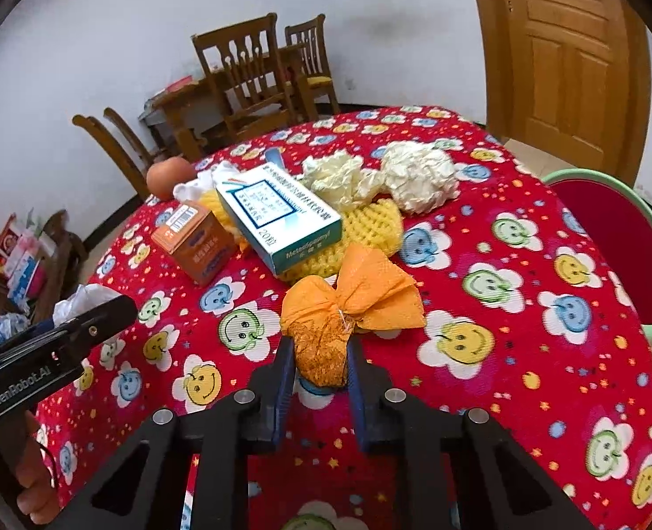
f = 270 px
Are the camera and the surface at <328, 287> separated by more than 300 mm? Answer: No
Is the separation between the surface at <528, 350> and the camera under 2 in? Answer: No
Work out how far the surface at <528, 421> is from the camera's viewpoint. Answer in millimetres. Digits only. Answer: 83
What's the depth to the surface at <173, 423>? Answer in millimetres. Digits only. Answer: 58
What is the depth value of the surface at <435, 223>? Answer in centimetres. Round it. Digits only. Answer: 18
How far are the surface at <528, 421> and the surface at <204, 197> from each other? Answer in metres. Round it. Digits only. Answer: 0.28
